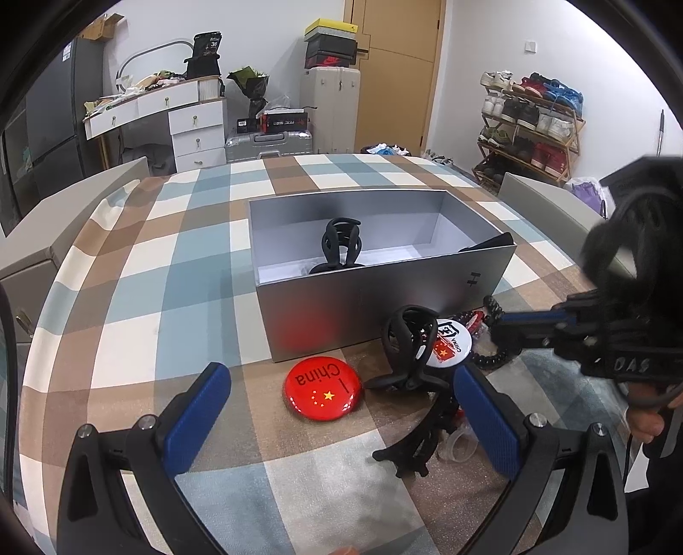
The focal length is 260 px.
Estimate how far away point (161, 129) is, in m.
1.30
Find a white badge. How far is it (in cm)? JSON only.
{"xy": [448, 346], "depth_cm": 15.8}
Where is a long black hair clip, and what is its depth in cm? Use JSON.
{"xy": [414, 444], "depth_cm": 11.5}
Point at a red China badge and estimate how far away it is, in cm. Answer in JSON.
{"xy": [323, 392], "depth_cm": 13.7}
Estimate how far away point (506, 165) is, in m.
1.29
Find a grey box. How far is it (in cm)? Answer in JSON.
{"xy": [363, 295], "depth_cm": 13.8}
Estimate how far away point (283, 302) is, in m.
0.12
